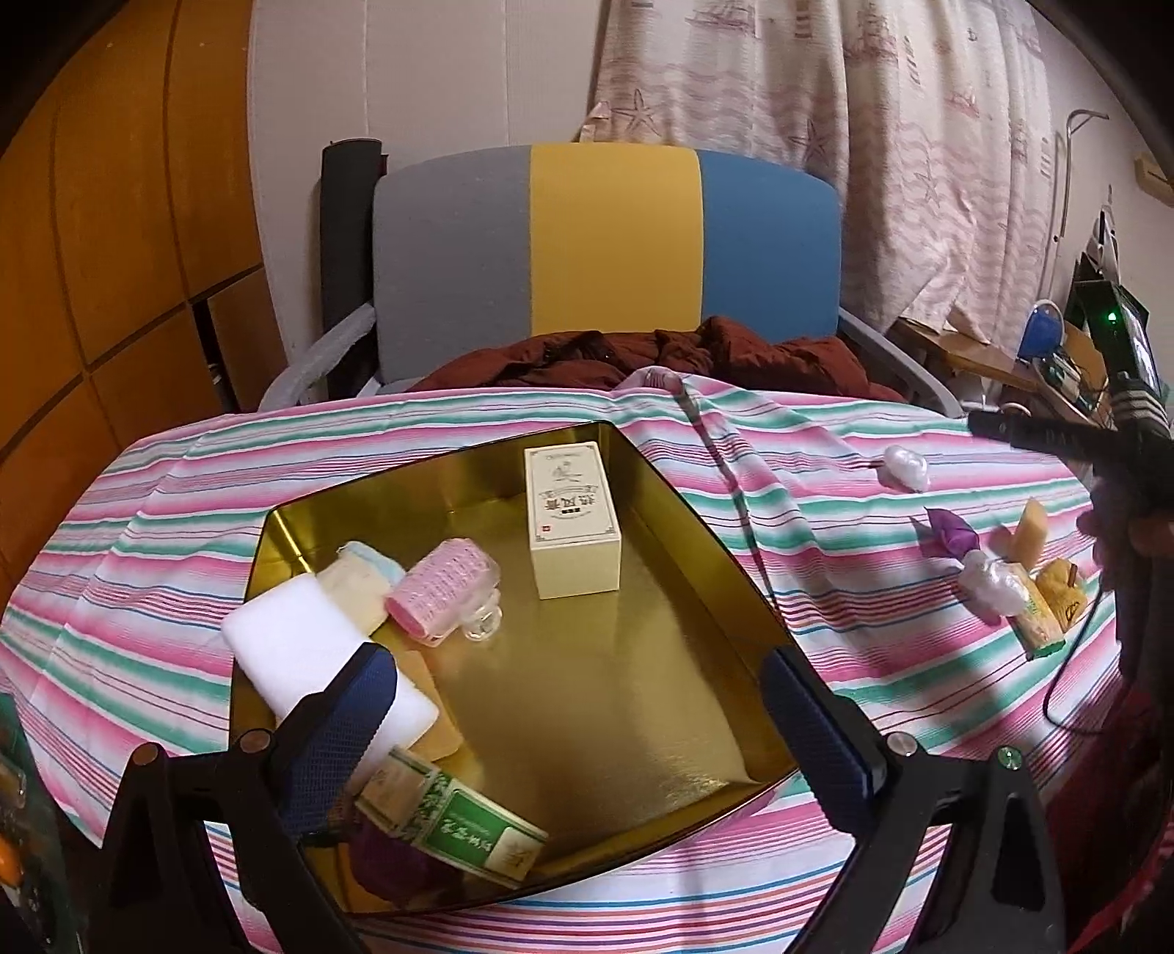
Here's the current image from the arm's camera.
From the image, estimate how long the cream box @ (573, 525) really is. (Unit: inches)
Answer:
4.1 in
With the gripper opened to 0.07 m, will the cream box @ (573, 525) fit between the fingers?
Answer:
yes
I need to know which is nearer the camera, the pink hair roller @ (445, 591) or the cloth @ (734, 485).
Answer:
the pink hair roller
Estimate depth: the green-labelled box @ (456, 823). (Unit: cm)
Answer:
12.4 cm
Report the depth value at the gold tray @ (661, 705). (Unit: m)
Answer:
0.224 m
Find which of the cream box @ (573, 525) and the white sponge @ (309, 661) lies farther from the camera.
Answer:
the cream box
